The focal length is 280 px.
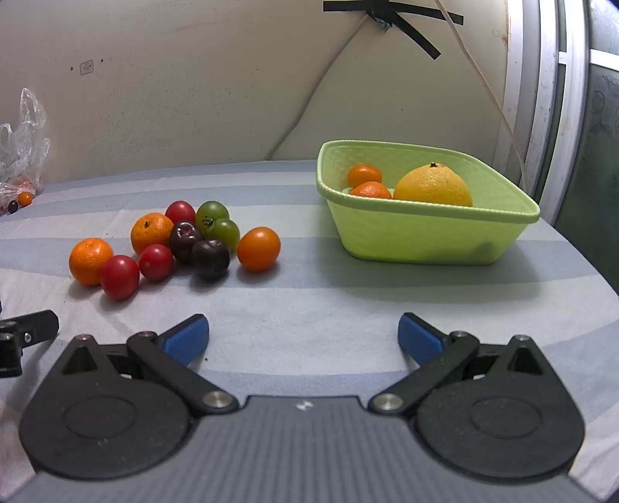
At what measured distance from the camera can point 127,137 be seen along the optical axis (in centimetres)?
41.1

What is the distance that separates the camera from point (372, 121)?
0.423 meters

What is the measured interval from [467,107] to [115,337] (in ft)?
1.856

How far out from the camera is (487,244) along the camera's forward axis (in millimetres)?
174

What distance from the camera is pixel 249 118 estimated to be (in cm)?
41.6

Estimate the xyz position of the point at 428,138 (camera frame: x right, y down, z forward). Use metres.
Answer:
(0.219, -0.190, 0.438)

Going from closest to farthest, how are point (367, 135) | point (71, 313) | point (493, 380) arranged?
point (493, 380) → point (71, 313) → point (367, 135)

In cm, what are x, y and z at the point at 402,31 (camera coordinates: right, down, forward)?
(15.6, -33.8, 33.3)

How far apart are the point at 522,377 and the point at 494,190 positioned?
230 mm

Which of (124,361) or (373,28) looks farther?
(373,28)

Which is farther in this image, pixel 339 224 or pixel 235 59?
pixel 235 59

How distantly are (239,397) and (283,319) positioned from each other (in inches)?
2.09

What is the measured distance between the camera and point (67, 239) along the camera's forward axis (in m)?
0.235

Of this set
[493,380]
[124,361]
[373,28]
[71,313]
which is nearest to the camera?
[493,380]

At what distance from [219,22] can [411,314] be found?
1.493 feet

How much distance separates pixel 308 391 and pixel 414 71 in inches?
18.28

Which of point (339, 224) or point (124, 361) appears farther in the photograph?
point (339, 224)

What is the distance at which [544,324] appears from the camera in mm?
137

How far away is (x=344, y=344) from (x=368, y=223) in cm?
7.4

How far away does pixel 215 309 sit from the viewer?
0.537 feet

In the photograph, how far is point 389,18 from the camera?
0.317m

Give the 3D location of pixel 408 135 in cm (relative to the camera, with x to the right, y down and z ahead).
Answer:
(17.9, -19.1, 43.5)

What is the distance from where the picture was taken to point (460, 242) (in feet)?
0.570
